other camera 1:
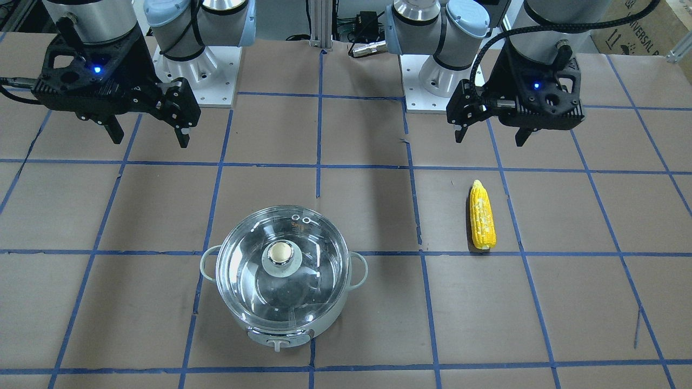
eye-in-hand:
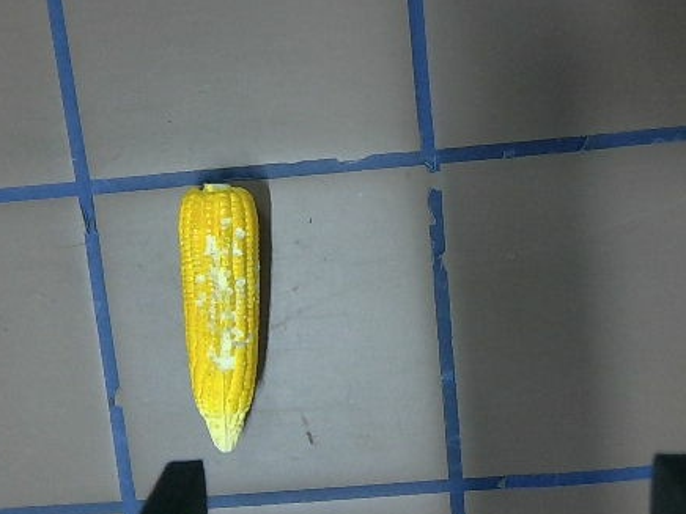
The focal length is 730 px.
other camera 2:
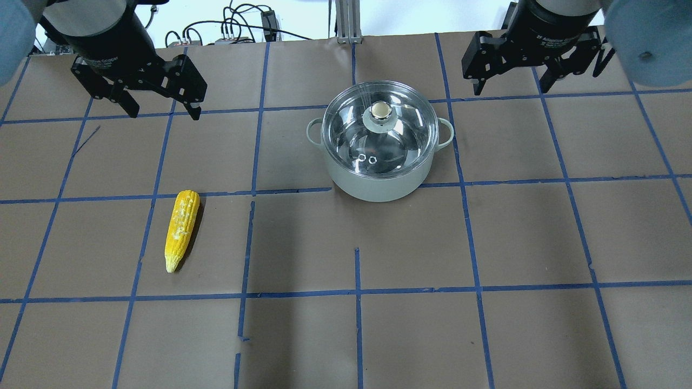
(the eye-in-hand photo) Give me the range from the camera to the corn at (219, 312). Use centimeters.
46.8
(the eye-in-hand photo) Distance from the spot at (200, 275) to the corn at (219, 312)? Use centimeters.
2.6
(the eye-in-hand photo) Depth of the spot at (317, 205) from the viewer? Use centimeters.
49.7
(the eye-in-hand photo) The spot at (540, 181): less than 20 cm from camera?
Nope.
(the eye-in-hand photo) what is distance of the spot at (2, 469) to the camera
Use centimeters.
55.2
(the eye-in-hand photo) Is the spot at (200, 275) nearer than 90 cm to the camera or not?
Yep.
